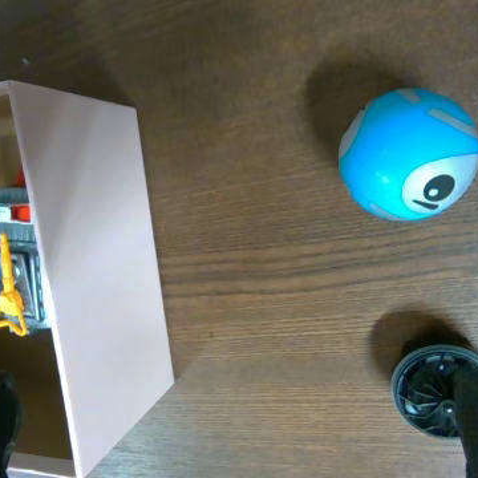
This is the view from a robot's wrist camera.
Suppose you drive the end effector forward by 9 cm. Would you still come up short of the yellow toy at (9, 300)? Answer yes or no.
Answer:
yes
how far is the yellow toy at (9, 300) off the gripper centerline, left or right? [cm] Number only. Positive means right.
Answer:
-11.6
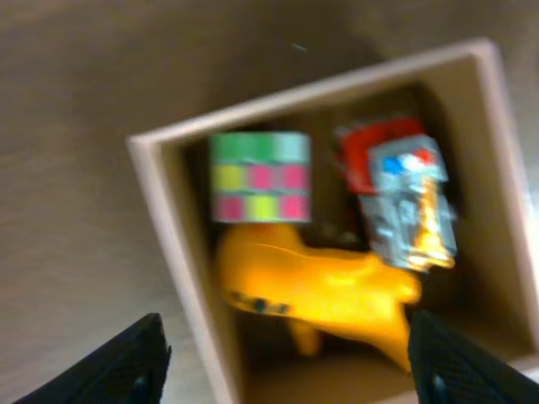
Suppose you drive the end effector forward by 30 cm. Would you still come up short of the yellow toy at (339, 293)? Answer yes or no.
Answer:
no
how far is the multicoloured cube puzzle at (259, 158) off the gripper centerline, left or right? [cm] Number only. Count right as positive.
Answer:
-2.0
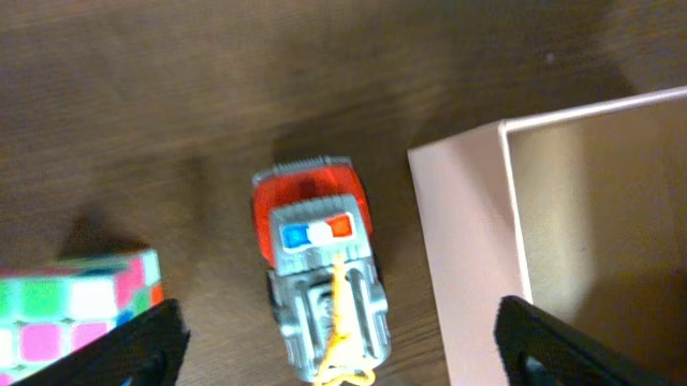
Suppose you drive the end effector forward by 7.7 cm. Would you still come up short of the multicoloured cube puzzle at (70, 299)? Answer yes or no.
Answer:
no
how far is the multicoloured cube puzzle at (70, 299) off the gripper centerline, left or right? [cm] Number only. Use signs: + is right.
Answer:
-11.6
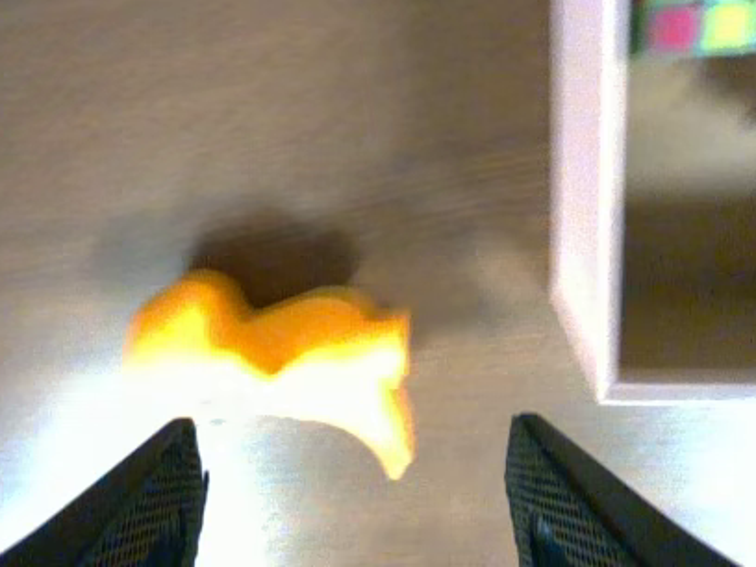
Suppose you drive the end effector forward by 8.7 cm. Would you still come up short of the yellow toy at (304, 360)? Answer yes or no.
Answer:
yes
how far is the yellow toy at (304, 360) off the gripper centerline, left or right? [cm] Number only. Count right as positive.
Answer:
-2.7
